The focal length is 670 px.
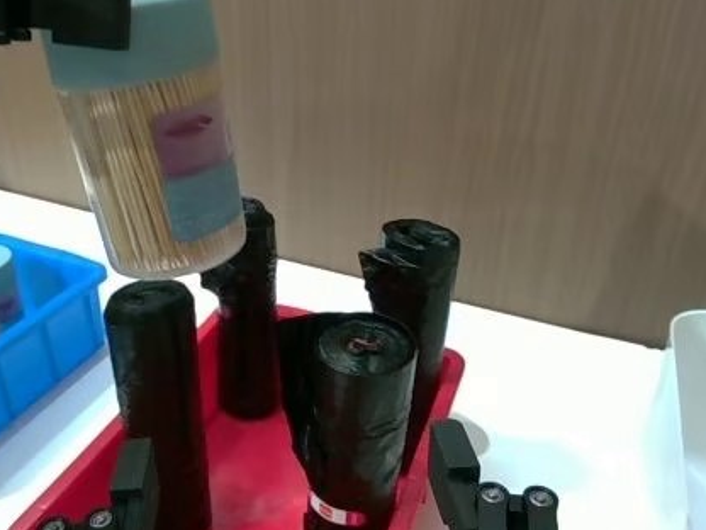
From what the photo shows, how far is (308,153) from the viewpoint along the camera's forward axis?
0.627 m

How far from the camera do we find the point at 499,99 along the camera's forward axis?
0.541m

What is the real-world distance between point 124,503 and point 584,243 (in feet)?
1.631

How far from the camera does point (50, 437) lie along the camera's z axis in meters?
0.456

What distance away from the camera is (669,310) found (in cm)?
57.4

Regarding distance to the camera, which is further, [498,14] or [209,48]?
[498,14]

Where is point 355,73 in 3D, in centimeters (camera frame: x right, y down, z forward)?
(0.2, -16.4, 57.3)

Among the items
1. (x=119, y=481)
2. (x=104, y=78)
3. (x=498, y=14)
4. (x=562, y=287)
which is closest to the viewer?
(x=119, y=481)

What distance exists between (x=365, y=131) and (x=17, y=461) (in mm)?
382

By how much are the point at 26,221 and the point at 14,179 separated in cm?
8.6

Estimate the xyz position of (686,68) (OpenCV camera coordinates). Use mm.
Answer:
(231, -137, 486)

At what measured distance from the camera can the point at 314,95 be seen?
0.595 m

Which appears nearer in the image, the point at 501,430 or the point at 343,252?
the point at 501,430

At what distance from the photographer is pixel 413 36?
0.541 m

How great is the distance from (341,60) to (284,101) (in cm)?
7.0

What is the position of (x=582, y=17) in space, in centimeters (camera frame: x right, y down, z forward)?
(16.4, -17.8, 49.3)

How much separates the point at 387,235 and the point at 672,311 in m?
0.305

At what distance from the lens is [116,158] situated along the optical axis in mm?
181

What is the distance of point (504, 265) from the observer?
0.609 meters

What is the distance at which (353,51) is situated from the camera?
0.565 meters

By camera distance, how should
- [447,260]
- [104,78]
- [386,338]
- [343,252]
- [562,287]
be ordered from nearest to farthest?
[104,78] → [386,338] → [447,260] → [562,287] → [343,252]

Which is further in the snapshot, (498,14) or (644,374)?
(644,374)

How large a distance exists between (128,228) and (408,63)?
40.8 cm
